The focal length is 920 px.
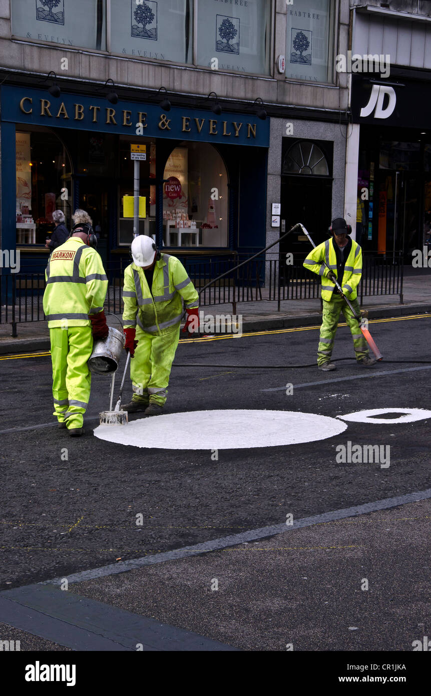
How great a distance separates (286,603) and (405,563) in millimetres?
810

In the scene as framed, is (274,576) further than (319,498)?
No

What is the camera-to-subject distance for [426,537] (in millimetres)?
5203

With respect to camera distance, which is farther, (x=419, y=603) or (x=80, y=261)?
(x=80, y=261)

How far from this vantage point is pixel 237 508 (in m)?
5.80

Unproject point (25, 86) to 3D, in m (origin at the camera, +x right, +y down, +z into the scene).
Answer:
(-3.72, -5.11, 17.91)

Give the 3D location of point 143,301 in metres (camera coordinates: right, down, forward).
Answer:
(-0.67, -0.43, 8.58)

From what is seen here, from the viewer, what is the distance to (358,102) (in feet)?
77.1

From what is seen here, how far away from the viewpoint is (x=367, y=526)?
17.7 ft

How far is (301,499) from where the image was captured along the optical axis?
596 centimetres

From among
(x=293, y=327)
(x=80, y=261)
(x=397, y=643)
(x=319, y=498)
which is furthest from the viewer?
(x=293, y=327)

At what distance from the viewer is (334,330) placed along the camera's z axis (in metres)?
11.4

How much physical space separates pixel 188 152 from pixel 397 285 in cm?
600

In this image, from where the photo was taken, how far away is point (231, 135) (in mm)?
21250

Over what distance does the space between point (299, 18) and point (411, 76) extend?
378 cm

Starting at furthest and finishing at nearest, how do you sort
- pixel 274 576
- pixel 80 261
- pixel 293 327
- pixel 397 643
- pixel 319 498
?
pixel 293 327, pixel 80 261, pixel 319 498, pixel 274 576, pixel 397 643

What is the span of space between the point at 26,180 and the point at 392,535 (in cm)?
1535

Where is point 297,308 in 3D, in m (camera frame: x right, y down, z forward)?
(1.57, -0.77, 17.66)

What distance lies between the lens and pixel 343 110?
23.4 metres

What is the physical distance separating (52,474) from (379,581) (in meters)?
2.86

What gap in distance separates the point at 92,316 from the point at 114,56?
41.8 ft

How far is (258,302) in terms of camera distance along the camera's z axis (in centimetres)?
1812
